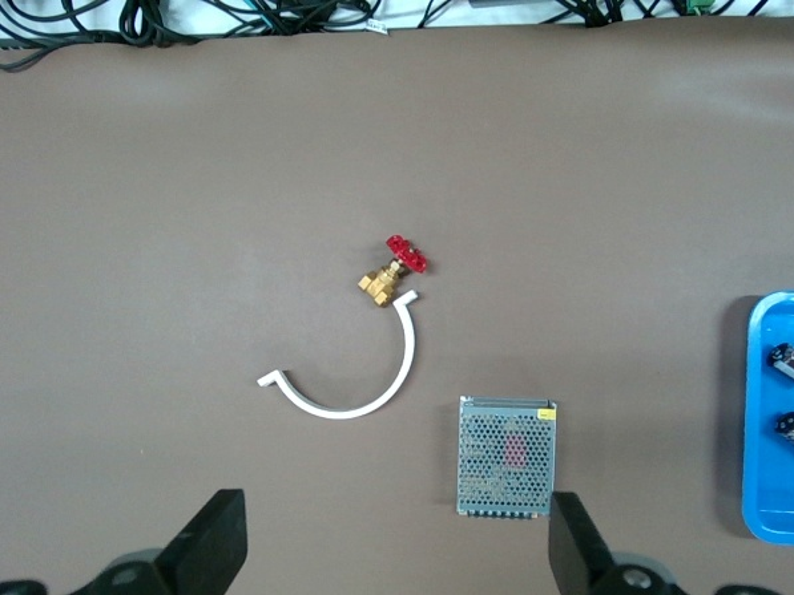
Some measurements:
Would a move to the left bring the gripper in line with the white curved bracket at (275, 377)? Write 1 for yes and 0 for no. 1
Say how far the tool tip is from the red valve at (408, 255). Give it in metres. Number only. 0.400
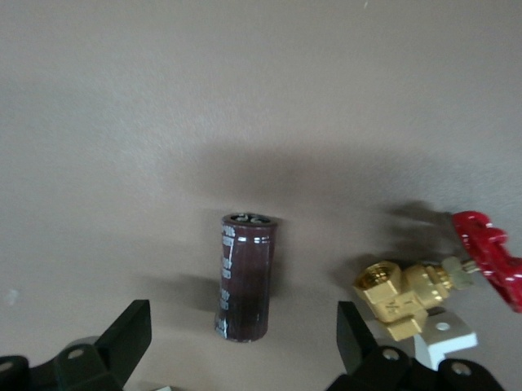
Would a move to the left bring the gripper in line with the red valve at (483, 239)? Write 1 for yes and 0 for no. 0
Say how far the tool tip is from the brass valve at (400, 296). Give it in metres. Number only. 0.081
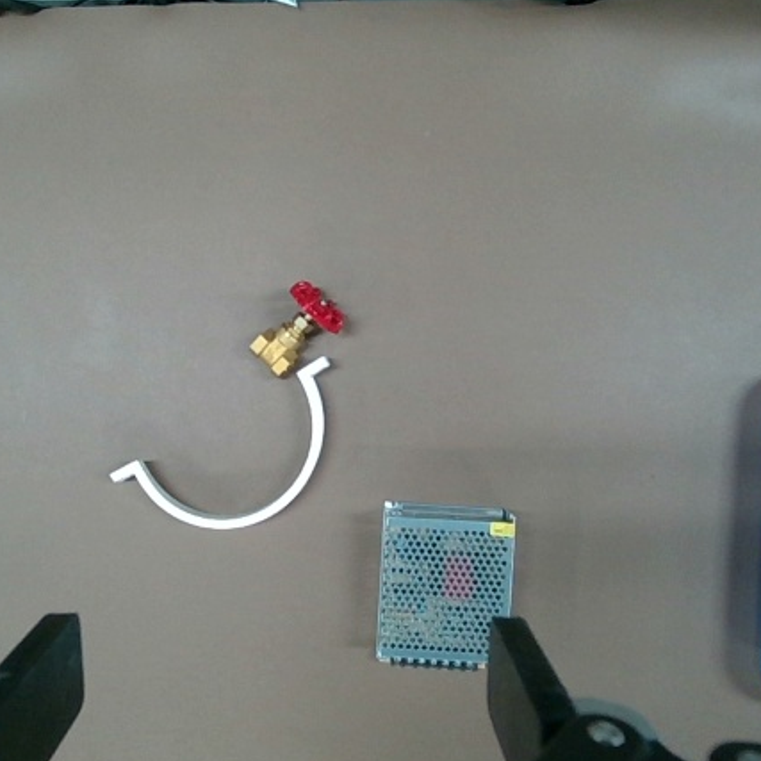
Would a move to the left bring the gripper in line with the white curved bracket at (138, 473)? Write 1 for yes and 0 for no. 1
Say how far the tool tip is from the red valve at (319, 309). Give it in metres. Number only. 0.391
